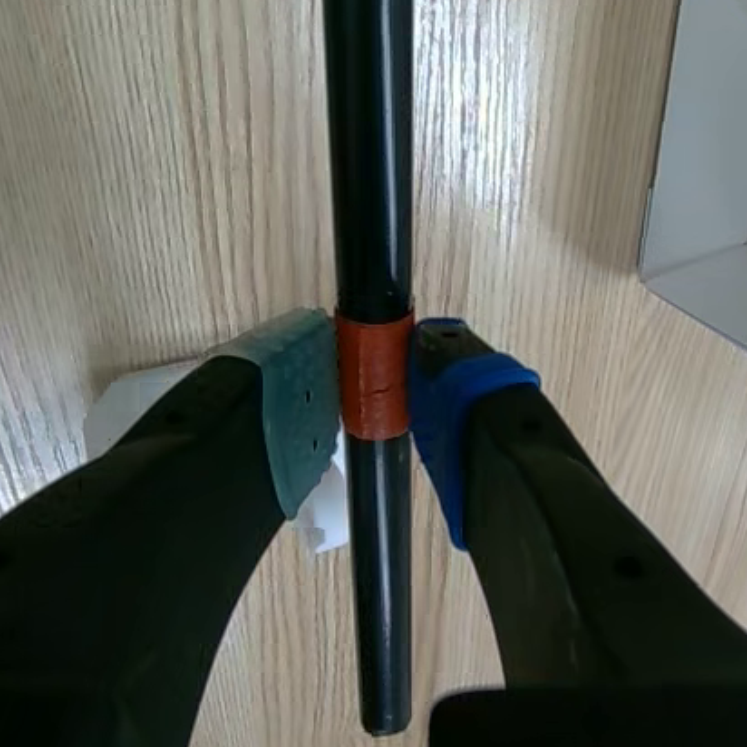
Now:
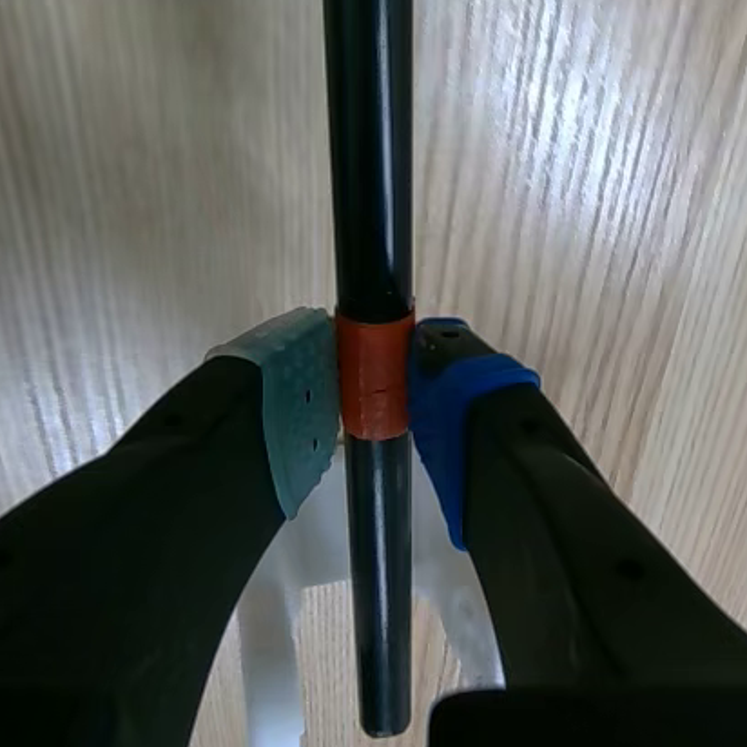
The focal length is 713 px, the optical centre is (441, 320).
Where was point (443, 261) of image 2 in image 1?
[253, 192]
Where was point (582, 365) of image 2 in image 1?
hidden
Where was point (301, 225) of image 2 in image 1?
[121, 166]
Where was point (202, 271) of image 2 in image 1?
[38, 211]
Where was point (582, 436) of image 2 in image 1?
hidden
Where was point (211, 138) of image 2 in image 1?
[29, 94]
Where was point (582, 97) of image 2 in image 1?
hidden
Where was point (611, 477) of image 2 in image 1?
hidden
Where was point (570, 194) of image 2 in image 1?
hidden
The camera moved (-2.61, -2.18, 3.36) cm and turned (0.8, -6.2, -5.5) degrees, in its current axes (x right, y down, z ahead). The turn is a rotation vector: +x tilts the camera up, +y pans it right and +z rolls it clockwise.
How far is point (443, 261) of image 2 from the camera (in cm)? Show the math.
Same point in image 1: (253, 192)
Lens distortion: small
With the camera's turn undone = (253, 192) rotated by (-0.8, 6.2, 5.5) degrees = (346, 191)
Disparity in x = 346 - 443 = -97 px
Pixels from centre = 346 - 441 = -95 px
Depth = (focal length * move right - pixels from centre * move ahead) / disparity = (713 * (-2.61) - (-95) * 3.36) / (-97) = (-1860.93 - (-319.2)) / (-97) = -1541.73 / (-97) = 15.9 cm
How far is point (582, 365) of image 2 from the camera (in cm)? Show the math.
Same point in image 1: hidden, so can't triangulate
Depth by eye: about 18.4 cm
